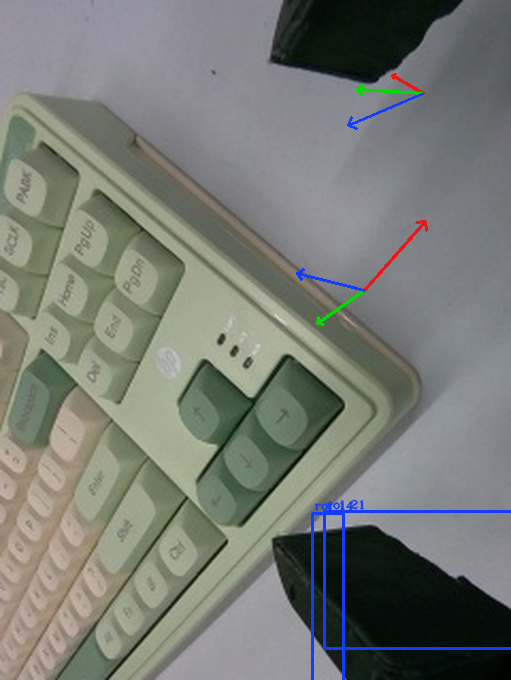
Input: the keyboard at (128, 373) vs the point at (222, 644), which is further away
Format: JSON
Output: {"estimate": "point at (222, 644)"}
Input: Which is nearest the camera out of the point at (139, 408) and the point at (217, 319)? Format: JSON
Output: {"estimate": "point at (217, 319)"}
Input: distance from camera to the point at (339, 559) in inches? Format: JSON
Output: {"estimate_in": 3.1}
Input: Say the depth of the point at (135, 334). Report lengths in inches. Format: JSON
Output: {"estimate_in": 5.4}
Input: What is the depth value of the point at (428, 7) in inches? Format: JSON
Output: {"estimate_in": 3.0}
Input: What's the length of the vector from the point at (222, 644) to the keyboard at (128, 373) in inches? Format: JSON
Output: {"estimate_in": 5.0}
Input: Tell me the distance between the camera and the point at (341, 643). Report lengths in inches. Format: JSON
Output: {"estimate_in": 2.5}
